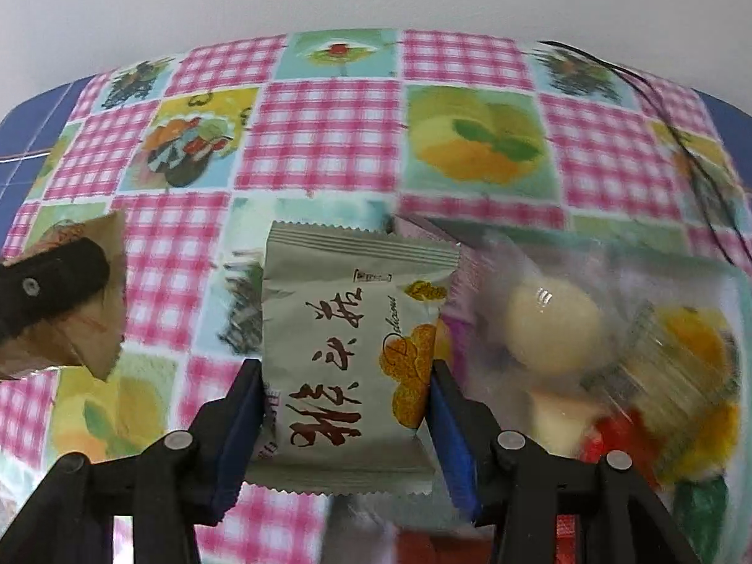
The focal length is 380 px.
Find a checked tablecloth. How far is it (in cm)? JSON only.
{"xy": [333, 141], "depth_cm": 28.0}
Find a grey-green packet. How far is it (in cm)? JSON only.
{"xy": [352, 364], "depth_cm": 10.5}
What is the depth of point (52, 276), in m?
0.086
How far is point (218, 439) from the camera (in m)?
0.076
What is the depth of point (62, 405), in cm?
21.8
